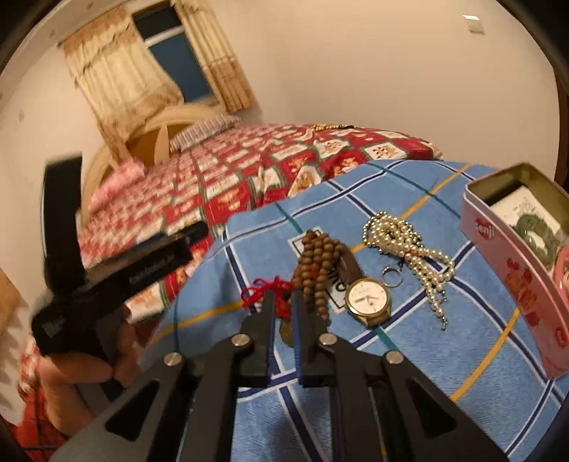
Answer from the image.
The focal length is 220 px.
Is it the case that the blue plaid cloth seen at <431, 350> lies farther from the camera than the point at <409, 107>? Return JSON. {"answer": false}
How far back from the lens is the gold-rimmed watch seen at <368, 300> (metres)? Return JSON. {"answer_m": 0.148}
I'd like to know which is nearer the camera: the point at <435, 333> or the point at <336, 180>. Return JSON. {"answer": "point at <435, 333>"}
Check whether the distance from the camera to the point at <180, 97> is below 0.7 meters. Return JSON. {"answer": false}
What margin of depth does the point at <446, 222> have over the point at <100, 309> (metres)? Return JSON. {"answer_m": 0.094}
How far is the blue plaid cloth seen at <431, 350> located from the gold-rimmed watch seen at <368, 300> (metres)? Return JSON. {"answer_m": 0.063}
